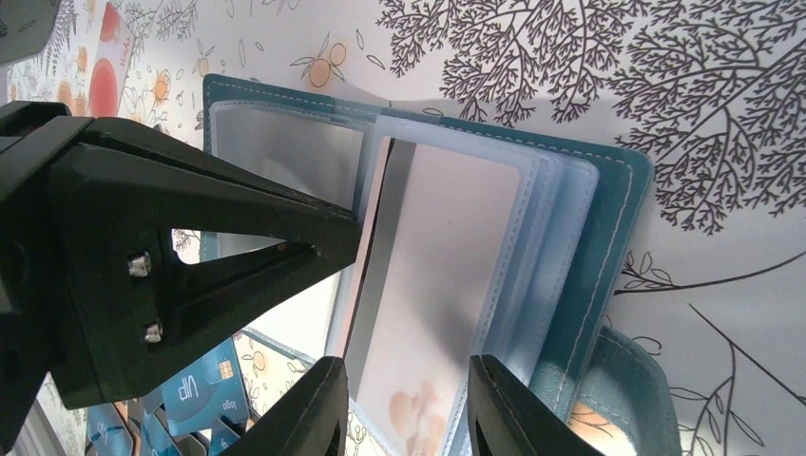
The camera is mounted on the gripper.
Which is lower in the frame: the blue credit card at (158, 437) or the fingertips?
The blue credit card at (158, 437).
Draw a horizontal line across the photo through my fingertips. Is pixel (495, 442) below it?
Yes.
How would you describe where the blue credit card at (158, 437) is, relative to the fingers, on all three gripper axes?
Left 0.160 meters, then down 0.155 meters, then forward 0.098 meters.
